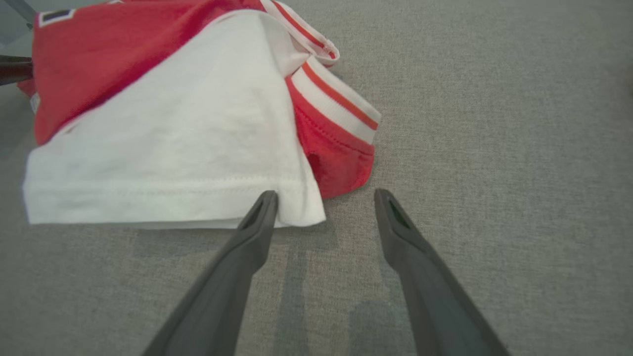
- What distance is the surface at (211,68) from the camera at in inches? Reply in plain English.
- I'd estimate 4.1 inches.
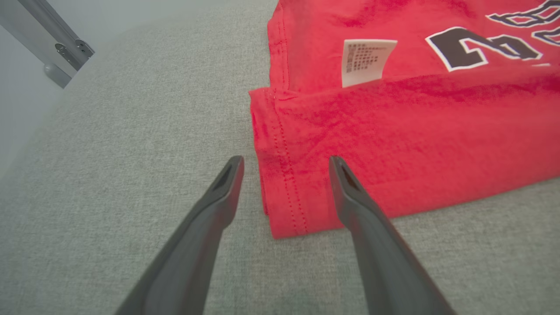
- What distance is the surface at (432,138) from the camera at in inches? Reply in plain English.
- I'd estimate 4.9 inches.
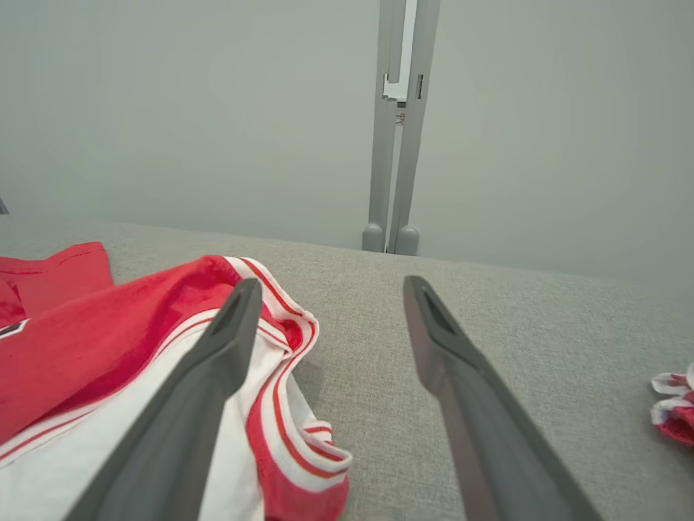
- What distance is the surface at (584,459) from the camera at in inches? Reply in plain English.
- I'd estimate 8.3 inches.
